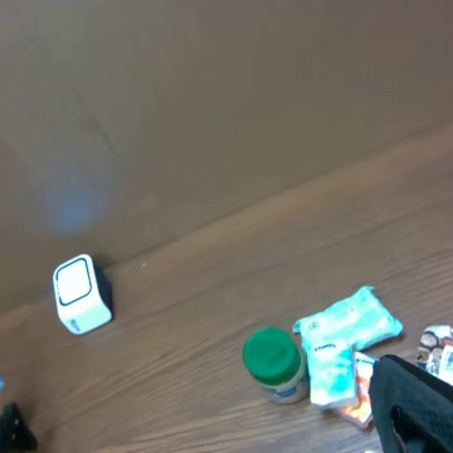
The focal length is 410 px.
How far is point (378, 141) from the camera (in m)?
0.734
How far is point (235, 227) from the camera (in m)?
0.790
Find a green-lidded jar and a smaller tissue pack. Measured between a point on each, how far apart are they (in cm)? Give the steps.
Green-lidded jar: at (273, 357), depth: about 48.1 cm
Smaller tissue pack: at (332, 371), depth: about 46.9 cm
Difference in the image plane: about 6.7 cm
Depth difference = 48.1 - 46.9 = 1.2 cm
Straight-line distance = sqrt(difference in the image plane^2 + depth difference^2) = sqrt(6.7^2 + 1.2^2) = 6.8 cm
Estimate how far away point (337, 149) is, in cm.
73.9
